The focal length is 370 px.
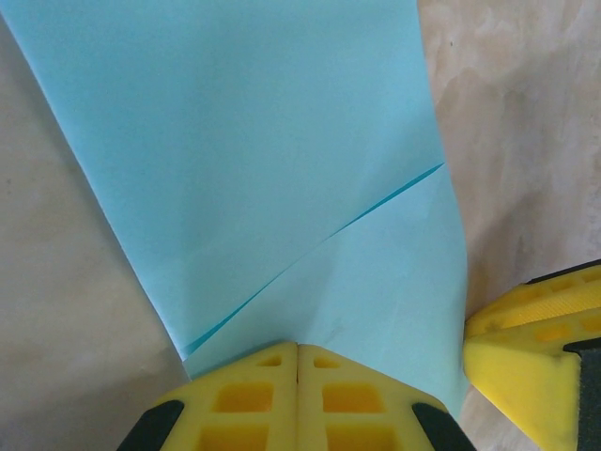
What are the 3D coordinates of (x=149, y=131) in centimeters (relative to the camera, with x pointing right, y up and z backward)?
(-2.6, 1.8, -6.7)

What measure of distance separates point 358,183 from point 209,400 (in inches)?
2.51

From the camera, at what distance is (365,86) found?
9.6 cm

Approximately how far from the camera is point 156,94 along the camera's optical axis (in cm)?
6.6

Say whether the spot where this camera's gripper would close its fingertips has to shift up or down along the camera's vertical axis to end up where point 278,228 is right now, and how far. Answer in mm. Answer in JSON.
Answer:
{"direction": "up", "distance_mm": 34}

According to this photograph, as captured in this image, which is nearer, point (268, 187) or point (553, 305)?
point (268, 187)

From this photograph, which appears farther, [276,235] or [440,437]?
[276,235]

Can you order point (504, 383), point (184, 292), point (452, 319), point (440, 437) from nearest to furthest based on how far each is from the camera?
1. point (440, 437)
2. point (184, 292)
3. point (504, 383)
4. point (452, 319)

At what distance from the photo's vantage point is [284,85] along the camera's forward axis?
82 mm

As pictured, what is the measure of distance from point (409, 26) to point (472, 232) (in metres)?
0.08

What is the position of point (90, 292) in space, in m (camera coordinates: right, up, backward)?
(-0.036, -0.011, -0.065)

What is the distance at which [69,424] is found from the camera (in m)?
0.07

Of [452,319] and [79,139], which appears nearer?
[79,139]

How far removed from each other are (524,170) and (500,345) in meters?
0.08

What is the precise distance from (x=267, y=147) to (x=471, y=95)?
0.282 feet

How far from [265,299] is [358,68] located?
63 mm

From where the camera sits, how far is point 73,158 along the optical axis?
61 millimetres

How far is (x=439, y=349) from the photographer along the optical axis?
13.7 centimetres

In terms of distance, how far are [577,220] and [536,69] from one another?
102 millimetres

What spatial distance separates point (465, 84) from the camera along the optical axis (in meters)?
0.12

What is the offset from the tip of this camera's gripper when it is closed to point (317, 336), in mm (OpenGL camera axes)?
(6, 5, -5)

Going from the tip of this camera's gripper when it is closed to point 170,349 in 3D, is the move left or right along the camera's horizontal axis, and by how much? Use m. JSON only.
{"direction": "left", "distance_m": 0.026}

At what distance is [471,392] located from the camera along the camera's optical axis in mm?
160

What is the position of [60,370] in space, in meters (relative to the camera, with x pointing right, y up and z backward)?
(-0.041, -0.025, -0.064)

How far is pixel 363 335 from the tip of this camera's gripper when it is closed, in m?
0.03

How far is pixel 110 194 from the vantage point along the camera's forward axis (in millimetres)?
64

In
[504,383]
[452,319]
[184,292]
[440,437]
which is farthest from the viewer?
[452,319]
